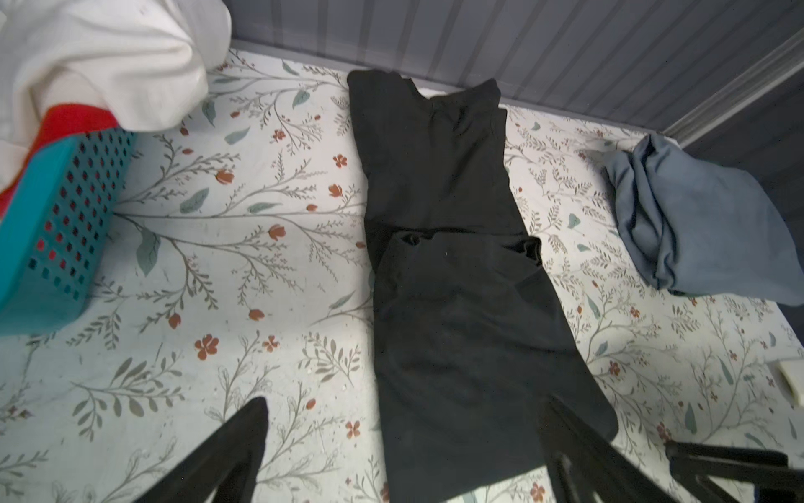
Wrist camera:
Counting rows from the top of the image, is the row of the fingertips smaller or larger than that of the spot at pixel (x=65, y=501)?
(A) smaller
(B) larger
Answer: A
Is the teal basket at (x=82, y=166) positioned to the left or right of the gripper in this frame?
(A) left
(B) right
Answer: A
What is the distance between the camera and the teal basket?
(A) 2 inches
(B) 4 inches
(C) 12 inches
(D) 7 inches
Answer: D
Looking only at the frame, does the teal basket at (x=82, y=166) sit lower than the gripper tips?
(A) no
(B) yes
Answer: A
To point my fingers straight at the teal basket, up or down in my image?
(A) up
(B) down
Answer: A
